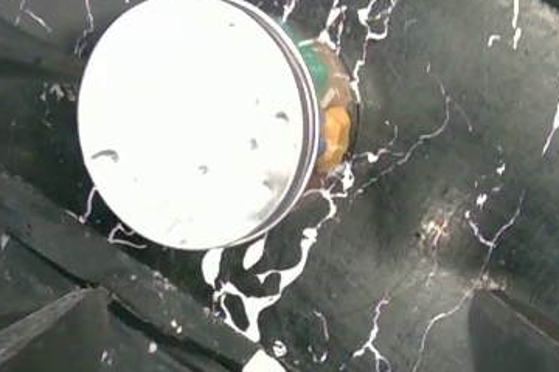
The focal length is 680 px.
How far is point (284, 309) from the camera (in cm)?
28.7
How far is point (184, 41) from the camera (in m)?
0.212
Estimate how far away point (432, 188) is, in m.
0.257
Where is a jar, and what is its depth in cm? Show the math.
Pixel: (218, 107)
Edge pixels: (146, 238), (266, 16)
Apparent span = sqrt((266 - 146)**2 + (238 - 16)**2) = 252 px
Actual span ~ 8.3 cm
Depth = focal length * actual span / apparent span = 680 * 8.3 / 252 = 22.4 cm
